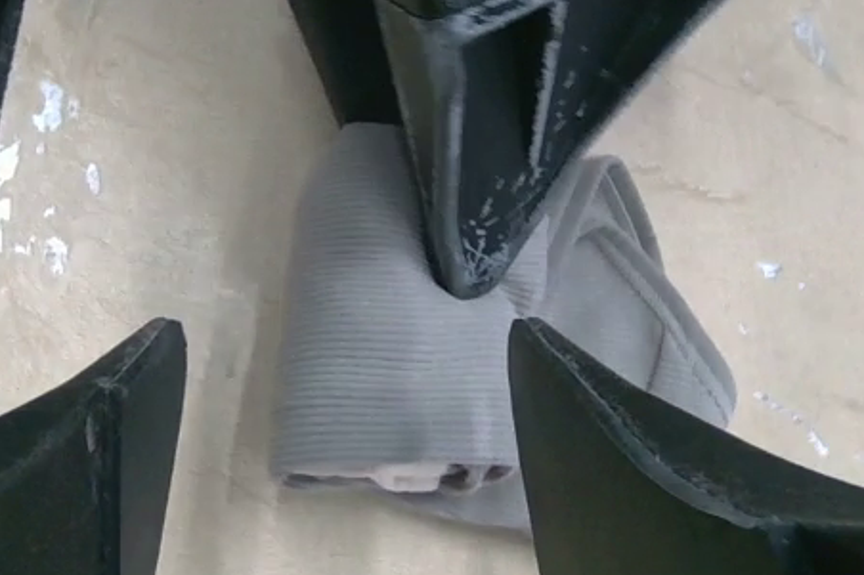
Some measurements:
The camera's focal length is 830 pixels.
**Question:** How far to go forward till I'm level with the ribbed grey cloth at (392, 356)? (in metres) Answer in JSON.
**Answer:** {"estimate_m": 0.012}

